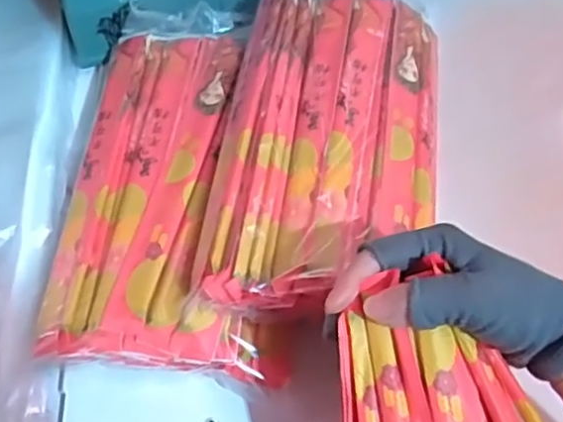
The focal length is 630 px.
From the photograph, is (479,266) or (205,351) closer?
(479,266)

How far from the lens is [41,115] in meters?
0.519

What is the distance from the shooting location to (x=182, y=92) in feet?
1.656

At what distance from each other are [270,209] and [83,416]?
0.634 ft

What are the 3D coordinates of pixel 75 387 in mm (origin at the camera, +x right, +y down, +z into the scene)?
(-146, 125, 436)

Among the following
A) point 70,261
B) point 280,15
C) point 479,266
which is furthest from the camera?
point 280,15

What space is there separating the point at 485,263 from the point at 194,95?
0.891ft

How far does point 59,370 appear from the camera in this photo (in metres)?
0.444

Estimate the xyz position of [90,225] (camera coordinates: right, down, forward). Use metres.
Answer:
(-0.138, 0.011, 0.452)

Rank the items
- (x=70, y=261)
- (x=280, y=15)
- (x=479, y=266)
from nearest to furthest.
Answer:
(x=479, y=266)
(x=70, y=261)
(x=280, y=15)

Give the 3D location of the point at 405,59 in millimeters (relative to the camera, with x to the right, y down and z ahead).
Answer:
(97, -118, 510)

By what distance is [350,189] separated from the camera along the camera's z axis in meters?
0.439

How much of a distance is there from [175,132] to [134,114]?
3.9 centimetres

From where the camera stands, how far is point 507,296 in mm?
316

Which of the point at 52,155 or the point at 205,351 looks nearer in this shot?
the point at 205,351

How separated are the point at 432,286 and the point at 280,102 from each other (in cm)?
20.1

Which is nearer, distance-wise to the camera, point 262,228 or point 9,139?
point 262,228

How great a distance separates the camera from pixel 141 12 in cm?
52.3

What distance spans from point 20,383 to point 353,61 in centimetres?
33.9

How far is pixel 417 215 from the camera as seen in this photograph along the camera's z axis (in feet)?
1.502

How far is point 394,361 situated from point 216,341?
0.413ft

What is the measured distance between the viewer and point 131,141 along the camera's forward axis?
0.484 m

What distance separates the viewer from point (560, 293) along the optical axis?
327 millimetres
